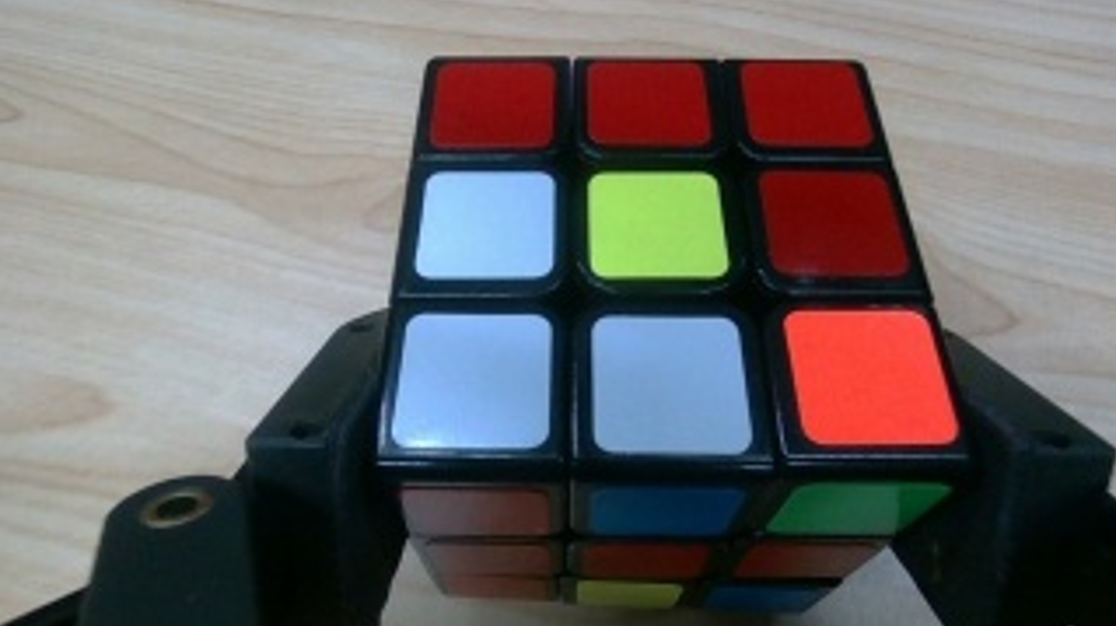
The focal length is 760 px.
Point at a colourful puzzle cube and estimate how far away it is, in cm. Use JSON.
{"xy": [669, 438], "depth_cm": 6.4}
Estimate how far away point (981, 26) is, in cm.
18.1
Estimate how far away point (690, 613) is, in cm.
12.0
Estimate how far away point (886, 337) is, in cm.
6.8
